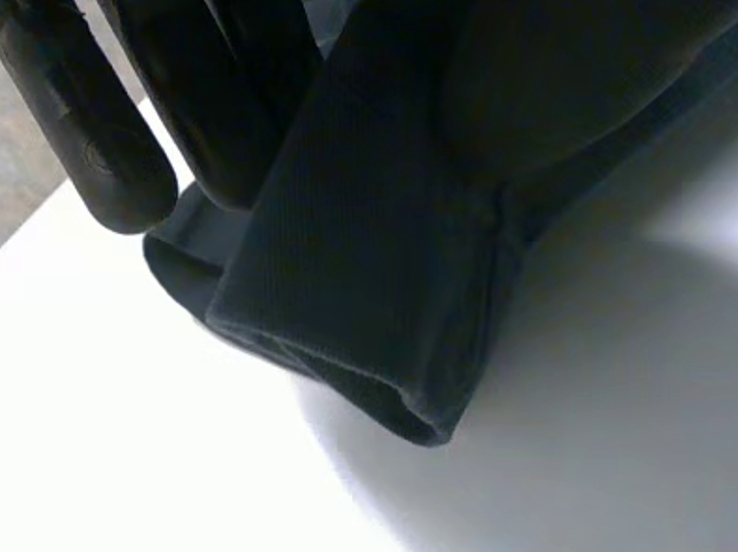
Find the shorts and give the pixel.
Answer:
(360, 268)

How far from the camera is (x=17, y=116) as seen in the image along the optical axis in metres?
0.610

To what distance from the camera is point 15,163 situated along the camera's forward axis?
62.3 centimetres

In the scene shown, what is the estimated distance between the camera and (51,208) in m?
0.603

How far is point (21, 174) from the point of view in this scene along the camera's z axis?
628 millimetres

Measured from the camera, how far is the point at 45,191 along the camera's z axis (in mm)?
642

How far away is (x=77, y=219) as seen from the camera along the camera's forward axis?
1.701 feet
